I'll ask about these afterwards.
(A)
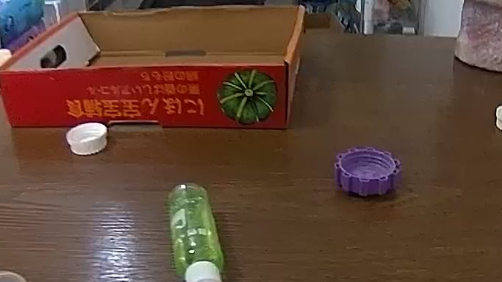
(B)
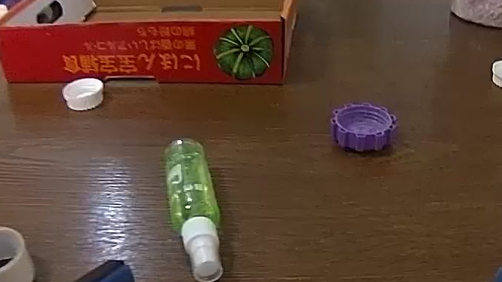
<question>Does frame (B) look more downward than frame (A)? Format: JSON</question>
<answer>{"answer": "yes"}</answer>
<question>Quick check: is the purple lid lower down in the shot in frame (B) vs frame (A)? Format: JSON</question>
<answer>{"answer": "no"}</answer>
